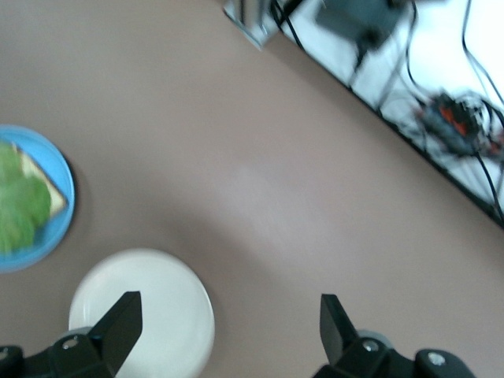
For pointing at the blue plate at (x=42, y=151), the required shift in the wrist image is up.
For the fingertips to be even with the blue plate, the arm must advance 11.5 inches.
